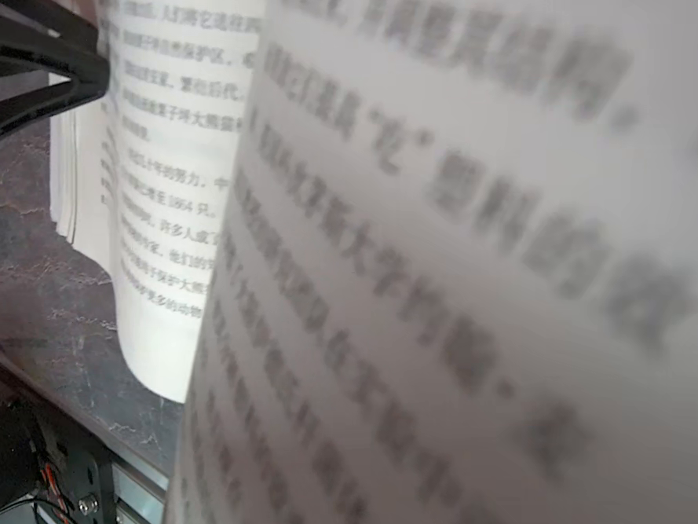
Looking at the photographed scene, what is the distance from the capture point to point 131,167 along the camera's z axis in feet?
0.568

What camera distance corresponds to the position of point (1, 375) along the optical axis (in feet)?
1.245

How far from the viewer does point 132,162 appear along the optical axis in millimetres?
171

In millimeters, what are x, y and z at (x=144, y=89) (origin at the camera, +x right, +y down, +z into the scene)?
(-65, -51, 157)

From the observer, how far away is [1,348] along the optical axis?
0.379 m

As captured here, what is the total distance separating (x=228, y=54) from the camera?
136mm

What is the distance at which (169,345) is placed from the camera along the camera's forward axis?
0.591ft

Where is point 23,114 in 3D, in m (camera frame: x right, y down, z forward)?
(-0.130, -0.055, 0.188)

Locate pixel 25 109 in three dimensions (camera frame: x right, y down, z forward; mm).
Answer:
(-129, -57, 188)

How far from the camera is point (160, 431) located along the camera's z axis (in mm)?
268

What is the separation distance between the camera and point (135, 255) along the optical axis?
0.595 feet

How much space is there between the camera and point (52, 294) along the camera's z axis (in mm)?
307
